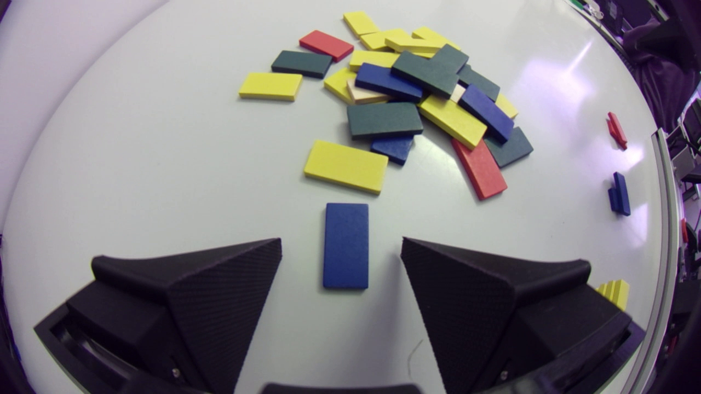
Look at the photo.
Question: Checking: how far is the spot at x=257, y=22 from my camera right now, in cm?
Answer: ~20.4 centimeters

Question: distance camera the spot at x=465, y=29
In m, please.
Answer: ~0.201 meters

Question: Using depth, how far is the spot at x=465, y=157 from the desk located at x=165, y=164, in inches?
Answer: ~7.6 inches

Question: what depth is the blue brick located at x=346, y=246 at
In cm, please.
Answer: ~11.6 centimeters

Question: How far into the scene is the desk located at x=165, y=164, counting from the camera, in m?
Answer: ~0.140 meters

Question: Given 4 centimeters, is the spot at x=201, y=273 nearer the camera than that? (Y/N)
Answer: N

